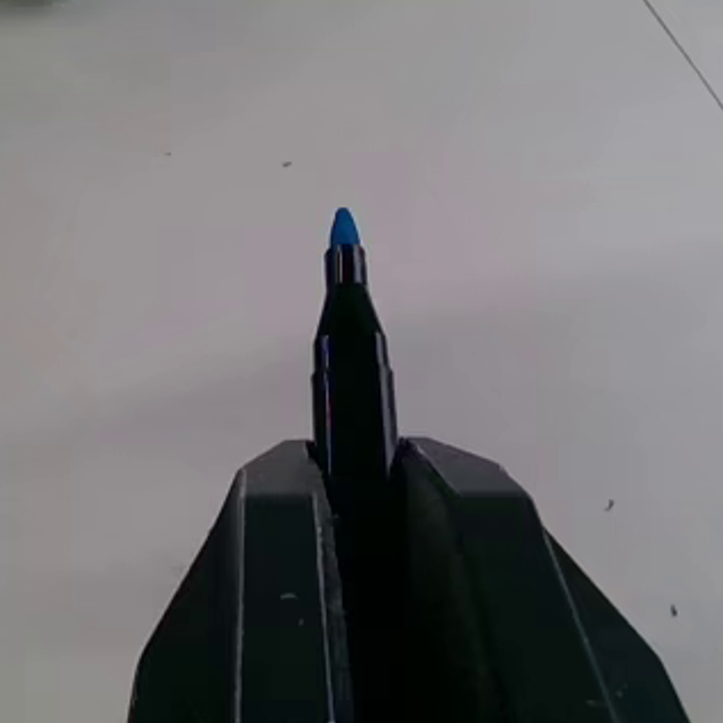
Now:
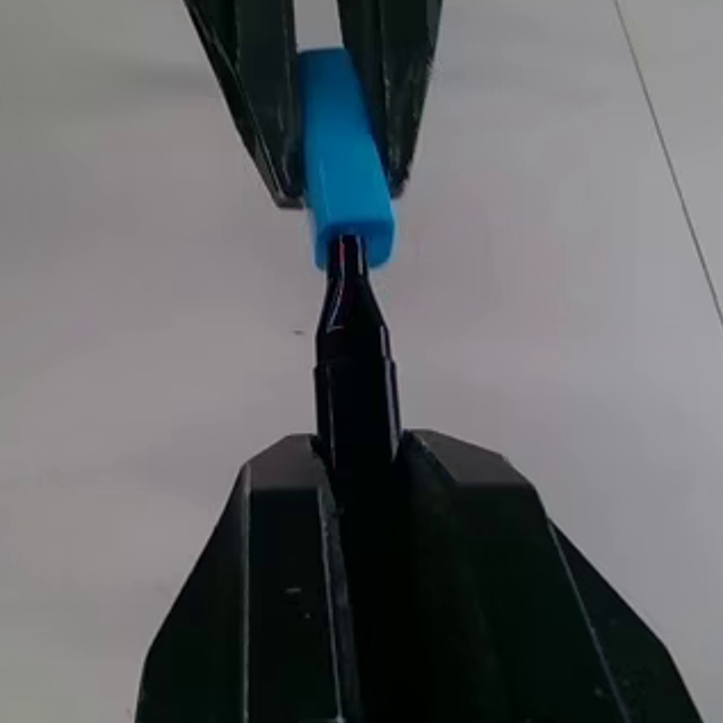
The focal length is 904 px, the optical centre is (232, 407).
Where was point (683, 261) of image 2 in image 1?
out of view
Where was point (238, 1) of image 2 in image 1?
moved
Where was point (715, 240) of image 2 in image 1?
out of view
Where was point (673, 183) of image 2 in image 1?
out of view
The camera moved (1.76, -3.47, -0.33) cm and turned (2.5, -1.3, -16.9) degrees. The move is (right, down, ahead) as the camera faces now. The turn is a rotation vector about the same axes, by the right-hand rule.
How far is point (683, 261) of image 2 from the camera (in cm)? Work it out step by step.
In image 1: out of view, so can't triangulate
Depth ≈ 31.4 cm
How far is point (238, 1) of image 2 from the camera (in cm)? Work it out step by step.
In image 1: it moved, so can't triangulate
Depth ≈ 11.6 cm
